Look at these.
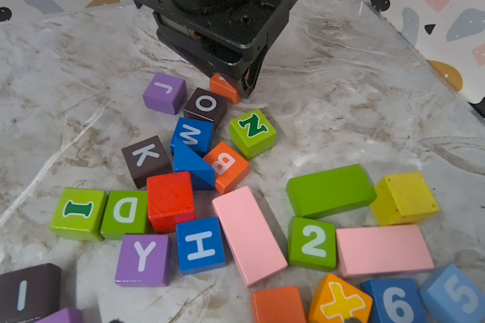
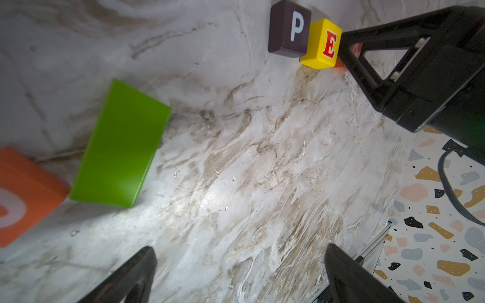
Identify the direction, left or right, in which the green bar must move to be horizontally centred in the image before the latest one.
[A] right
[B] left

B

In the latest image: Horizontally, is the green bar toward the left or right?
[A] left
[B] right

A

